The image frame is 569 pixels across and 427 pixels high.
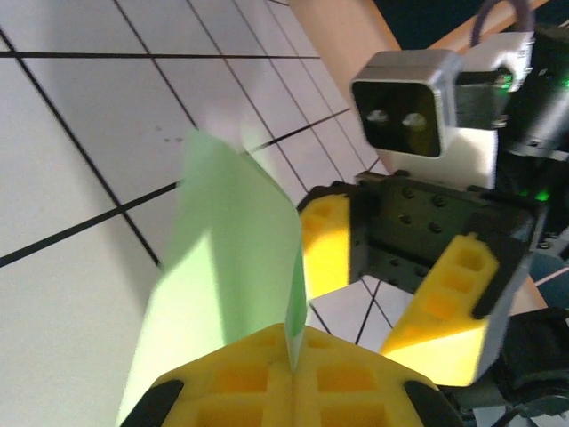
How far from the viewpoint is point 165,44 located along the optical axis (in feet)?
0.96

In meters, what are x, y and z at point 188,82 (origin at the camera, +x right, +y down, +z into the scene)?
(-0.079, -0.113, 0.296)

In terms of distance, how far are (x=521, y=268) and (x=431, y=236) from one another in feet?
0.17

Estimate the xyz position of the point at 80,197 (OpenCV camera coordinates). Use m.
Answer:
(-0.107, -0.009, 0.185)

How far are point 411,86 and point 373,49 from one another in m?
0.55

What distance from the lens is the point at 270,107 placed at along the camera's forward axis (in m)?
0.39

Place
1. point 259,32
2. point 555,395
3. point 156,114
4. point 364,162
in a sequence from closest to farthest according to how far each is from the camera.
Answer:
point 156,114 → point 555,395 → point 259,32 → point 364,162

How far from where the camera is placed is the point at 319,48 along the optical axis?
62.0 centimetres

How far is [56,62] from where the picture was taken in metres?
0.21

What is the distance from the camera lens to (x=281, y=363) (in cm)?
7.1

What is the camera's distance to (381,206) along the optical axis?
0.19m

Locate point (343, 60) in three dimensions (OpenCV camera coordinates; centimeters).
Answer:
(11.0, -28.3, 63.6)

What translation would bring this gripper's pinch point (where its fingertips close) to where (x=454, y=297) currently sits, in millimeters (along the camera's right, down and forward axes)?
(62, -4, 36)

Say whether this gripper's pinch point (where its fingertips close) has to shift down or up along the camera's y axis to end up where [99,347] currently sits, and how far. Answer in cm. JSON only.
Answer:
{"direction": "down", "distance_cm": 2.7}

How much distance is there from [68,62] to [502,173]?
0.27m

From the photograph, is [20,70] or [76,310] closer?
[76,310]

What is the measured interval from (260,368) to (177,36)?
31.8 cm

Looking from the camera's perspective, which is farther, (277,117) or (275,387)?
(277,117)

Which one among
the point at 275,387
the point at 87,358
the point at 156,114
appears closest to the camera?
the point at 275,387

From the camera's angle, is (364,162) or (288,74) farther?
(364,162)

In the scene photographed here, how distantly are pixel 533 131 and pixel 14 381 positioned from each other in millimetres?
273

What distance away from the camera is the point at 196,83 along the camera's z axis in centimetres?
30.3

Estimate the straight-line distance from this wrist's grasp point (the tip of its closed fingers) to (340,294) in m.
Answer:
0.25

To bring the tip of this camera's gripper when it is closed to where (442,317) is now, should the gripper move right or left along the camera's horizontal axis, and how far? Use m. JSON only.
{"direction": "right", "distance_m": 0.056}

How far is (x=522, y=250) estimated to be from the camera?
13.3cm

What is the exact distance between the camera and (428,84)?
0.429ft

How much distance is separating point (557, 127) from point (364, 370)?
0.20 meters
